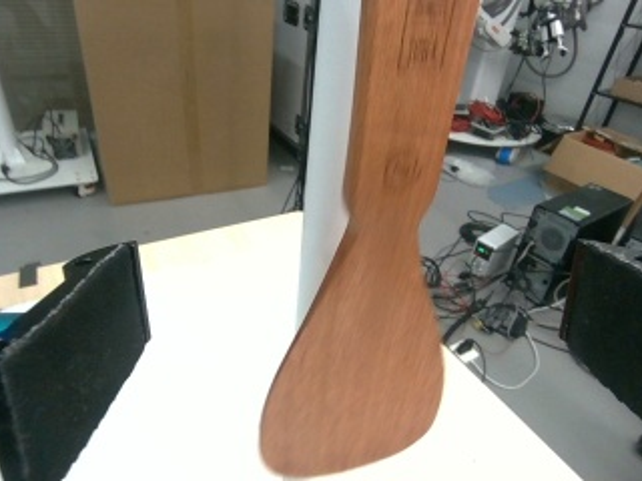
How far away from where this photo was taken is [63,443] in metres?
0.062

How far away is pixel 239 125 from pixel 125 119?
1.569ft

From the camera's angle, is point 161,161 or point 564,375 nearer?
point 564,375

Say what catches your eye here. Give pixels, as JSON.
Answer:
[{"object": "pole", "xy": [330, 151]}, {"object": "spatula", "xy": [374, 301]}]

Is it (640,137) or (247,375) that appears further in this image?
(640,137)

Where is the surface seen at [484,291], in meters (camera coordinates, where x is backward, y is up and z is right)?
(-1.710, -0.199, 0.632)

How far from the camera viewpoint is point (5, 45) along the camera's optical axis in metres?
1.991

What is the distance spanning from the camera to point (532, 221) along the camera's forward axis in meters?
1.580

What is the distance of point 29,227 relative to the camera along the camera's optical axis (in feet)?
5.622

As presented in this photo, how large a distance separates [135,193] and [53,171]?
39.9cm

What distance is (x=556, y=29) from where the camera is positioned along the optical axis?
257.7cm

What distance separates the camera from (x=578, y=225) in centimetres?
145.3

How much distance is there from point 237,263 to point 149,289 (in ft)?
0.414

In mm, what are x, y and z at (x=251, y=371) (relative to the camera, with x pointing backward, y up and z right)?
(-471, -143, -75)

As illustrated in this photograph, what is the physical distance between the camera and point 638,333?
7.6 centimetres

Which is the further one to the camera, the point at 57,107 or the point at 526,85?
the point at 526,85

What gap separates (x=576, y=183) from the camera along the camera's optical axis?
236.1cm

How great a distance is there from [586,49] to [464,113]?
92.8 cm
